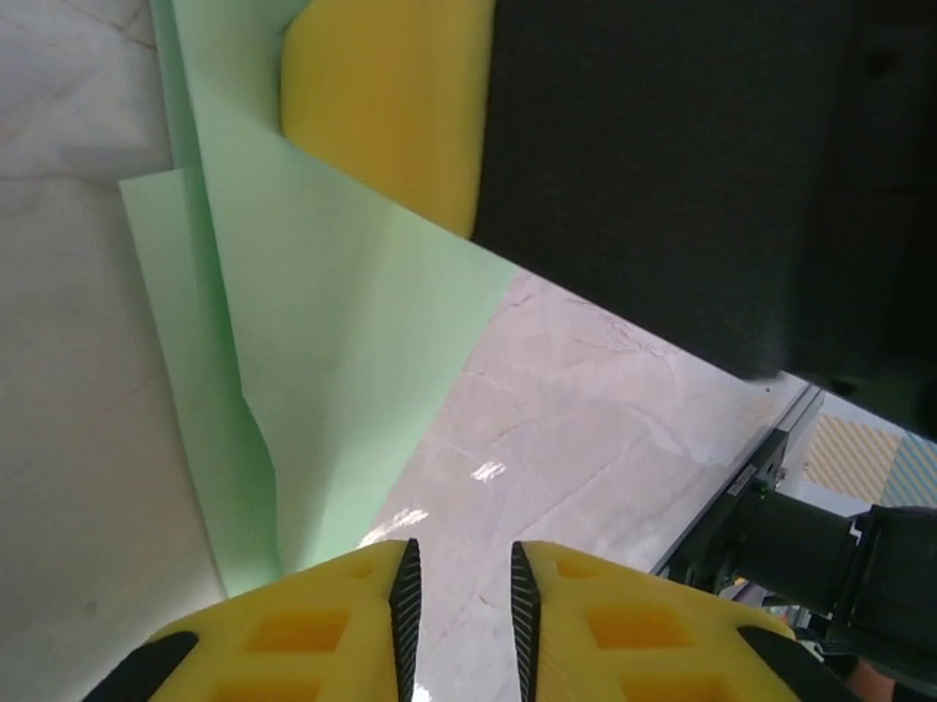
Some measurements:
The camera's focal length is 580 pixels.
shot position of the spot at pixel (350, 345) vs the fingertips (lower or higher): higher
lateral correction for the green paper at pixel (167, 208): left
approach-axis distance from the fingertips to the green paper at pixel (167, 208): 6 mm
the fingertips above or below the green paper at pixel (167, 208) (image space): below
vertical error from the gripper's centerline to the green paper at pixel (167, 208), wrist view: up: 57 mm
